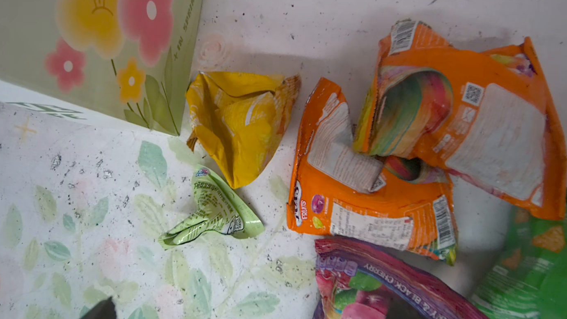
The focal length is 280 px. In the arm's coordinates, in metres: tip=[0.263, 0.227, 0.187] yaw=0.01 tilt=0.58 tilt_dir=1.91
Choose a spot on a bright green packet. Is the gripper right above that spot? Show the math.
Bright green packet: at (222, 214)
Where the gripper would land: (286, 228)
Gap right in the picture ≈ -0.053 m
Gap up in the picture ≈ 0.017 m
Picture right, in the arm's axes = (cos(yaw), sin(yaw)) = (cos(0.01), sin(0.01)) = (1.000, 0.010)
Picture up, in the arm's axes = (-sin(yaw), cos(yaw)) = (-0.010, 1.000)
Move = gap right × picture right + gap up × picture up = -0.053 × (1.000, 0.010) + 0.017 × (-0.010, 1.000) = (-0.053, 0.016) m
Goal = tip + move = (0.263, 0.227) + (-0.053, 0.016) = (0.210, 0.243) m
Distance to move = √((-0.053)² + 0.016²) = 0.055 m
Lined up (within 0.02 m)? 0.055 ≥ 0.02, so no
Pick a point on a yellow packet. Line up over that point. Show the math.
Yellow packet: at (241, 104)
Where the gripper would land: (286, 228)
Gap right in the picture ≈ -0.024 m
Gap up in the picture ≈ 0.093 m
Picture right, in the arm's axes = (cos(yaw), sin(yaw)) = (cos(0.01), sin(0.01)) = (1.000, 0.010)
Picture up, in the arm's axes = (-sin(yaw), cos(yaw)) = (-0.010, 1.000)
Move = gap right × picture right + gap up × picture up = -0.024 × (1.000, 0.010) + 0.093 × (-0.010, 1.000) = (-0.025, 0.093) m
Goal = tip + move = (0.263, 0.227) + (-0.025, 0.093) = (0.238, 0.320) m
Distance to move = √((-0.025)² + 0.093²) = 0.096 m
Lined up already (within 0.02 m)? 0.096 ≥ 0.02, so no
